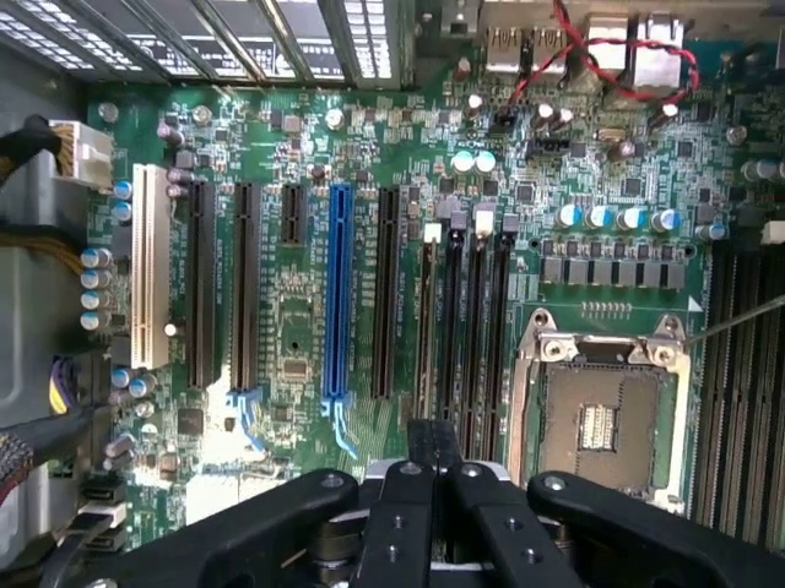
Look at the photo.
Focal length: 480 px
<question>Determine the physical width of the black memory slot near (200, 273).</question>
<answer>Looks like 12 mm.</answer>
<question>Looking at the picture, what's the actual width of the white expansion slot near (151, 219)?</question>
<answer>Somewhere near 15 mm.</answer>
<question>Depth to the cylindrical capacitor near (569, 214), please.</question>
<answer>Close to 202 mm.</answer>
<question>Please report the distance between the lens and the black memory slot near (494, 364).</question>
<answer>I'd estimate 212 mm.</answer>
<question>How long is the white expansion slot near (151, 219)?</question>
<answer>About 85 mm, I think.</answer>
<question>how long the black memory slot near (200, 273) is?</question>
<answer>Somewhere around 90 mm.</answer>
